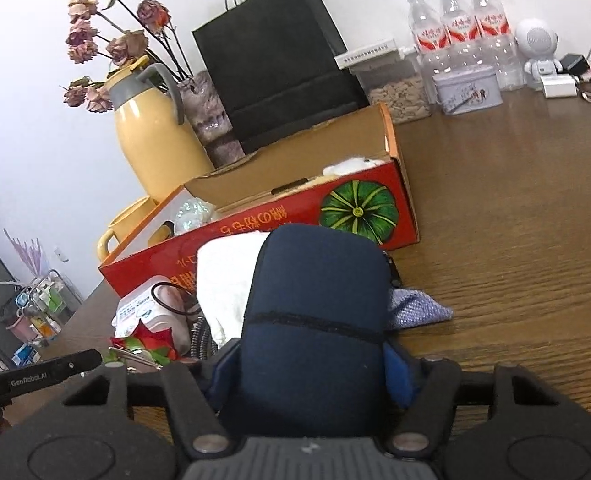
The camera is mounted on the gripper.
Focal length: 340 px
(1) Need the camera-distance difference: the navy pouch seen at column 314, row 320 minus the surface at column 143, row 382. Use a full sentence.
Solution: The extra depth of the navy pouch seen at column 314, row 320 over the surface at column 143, row 382 is 40 mm.
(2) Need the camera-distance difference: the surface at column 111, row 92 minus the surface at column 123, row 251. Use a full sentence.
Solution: The extra depth of the surface at column 111, row 92 over the surface at column 123, row 251 is 154 mm.
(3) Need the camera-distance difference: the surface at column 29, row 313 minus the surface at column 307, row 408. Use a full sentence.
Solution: The extra depth of the surface at column 29, row 313 over the surface at column 307, row 408 is 1398 mm.
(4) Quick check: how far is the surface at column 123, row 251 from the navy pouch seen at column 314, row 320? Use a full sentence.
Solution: In the real scene, the surface at column 123, row 251 and the navy pouch seen at column 314, row 320 are separated by 332 mm, point to point.
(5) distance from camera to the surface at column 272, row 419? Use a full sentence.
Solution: From the lens, the surface at column 272, row 419 is about 107 mm away.
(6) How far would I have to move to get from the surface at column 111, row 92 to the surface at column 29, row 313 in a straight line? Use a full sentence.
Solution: From the surface at column 111, row 92 to the surface at column 29, row 313 it is 1695 mm.
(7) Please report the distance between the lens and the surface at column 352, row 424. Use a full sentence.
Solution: The range from the camera to the surface at column 352, row 424 is 108 mm.
